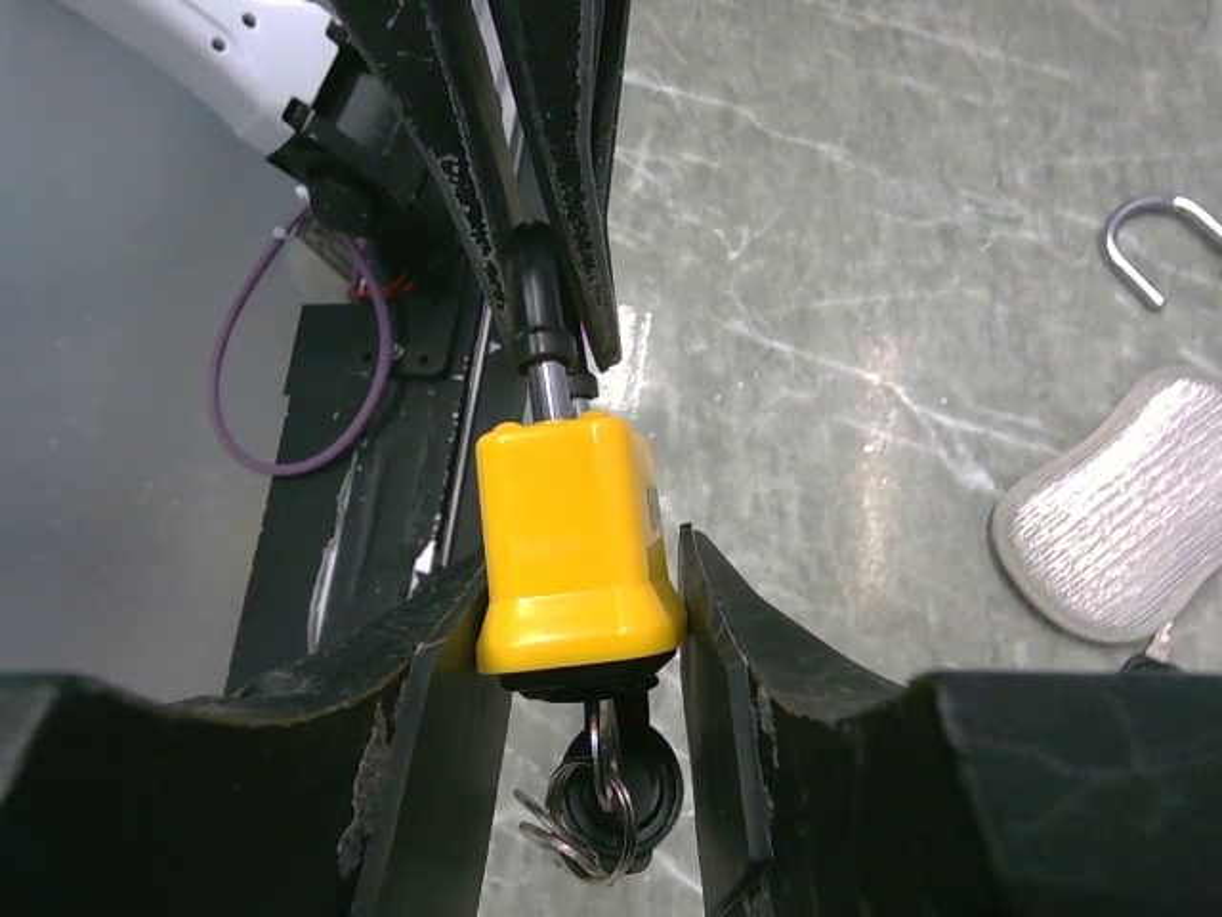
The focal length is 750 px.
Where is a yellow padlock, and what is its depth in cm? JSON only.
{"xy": [579, 583], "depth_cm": 10.2}
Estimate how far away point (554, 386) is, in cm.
11.6
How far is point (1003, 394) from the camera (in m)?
0.413
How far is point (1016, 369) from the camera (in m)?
0.416
